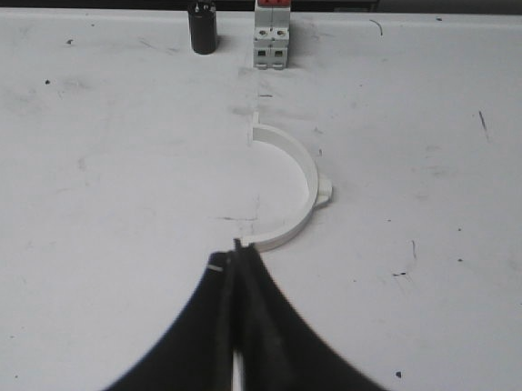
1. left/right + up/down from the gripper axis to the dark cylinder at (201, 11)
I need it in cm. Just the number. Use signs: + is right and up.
-3.3, 5.4
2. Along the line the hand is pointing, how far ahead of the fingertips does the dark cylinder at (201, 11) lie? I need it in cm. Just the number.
38.7
